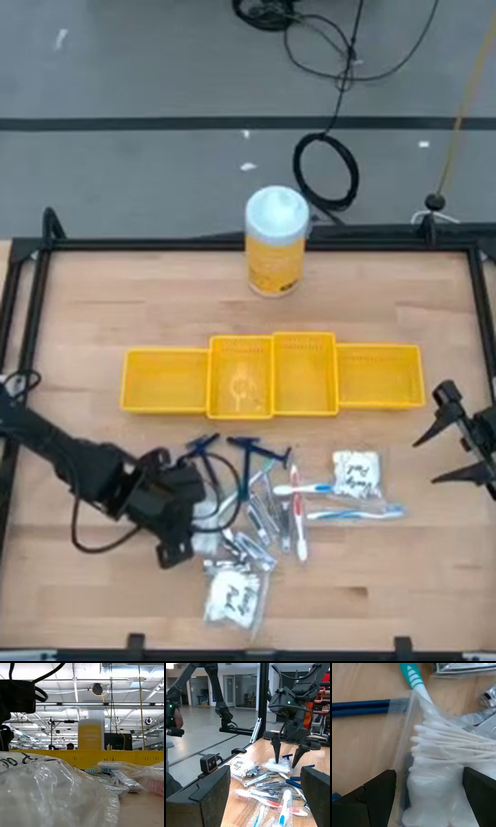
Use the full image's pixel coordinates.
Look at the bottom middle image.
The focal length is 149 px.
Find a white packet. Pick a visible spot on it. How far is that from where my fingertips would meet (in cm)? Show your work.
Where the fingertips would meet: pixel (264, 771), depth ≈ 10.9 cm
White packet: pixel (279, 767), depth ≈ 46.5 cm
Forward = object depth - fingertip depth = 46.5 - 10.9 = 35.6 cm
Right of the fingertips ≈ 8.1 cm
Down from the fingertips ≈ 5.0 cm
Total distance = √(forward² + right² + down²) = √(35.6² + 8.1² + 5.0²) = 36.9 cm
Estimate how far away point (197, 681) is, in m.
4.75
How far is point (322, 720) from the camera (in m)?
2.34
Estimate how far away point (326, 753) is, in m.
0.62
